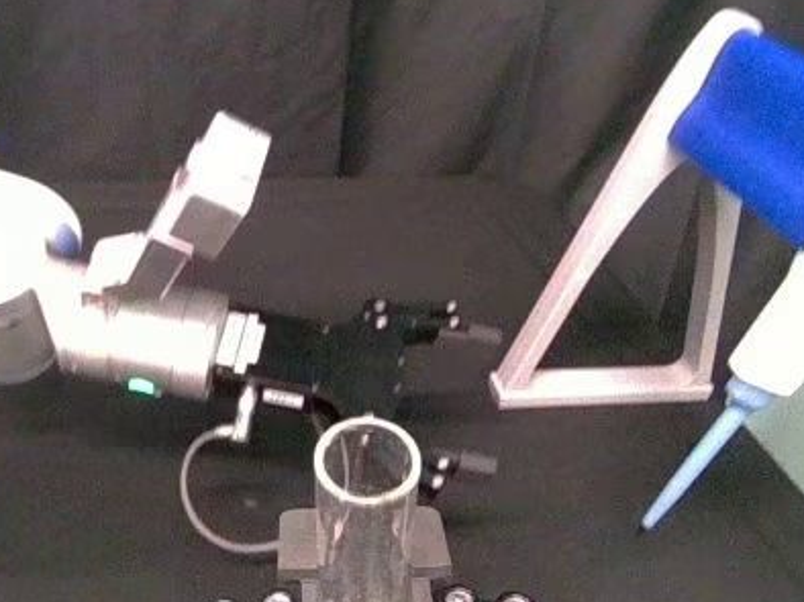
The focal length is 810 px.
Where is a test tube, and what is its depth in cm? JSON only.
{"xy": [366, 458], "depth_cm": 13.7}
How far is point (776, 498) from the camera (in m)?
0.52
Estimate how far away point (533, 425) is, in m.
0.56
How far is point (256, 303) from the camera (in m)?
0.66
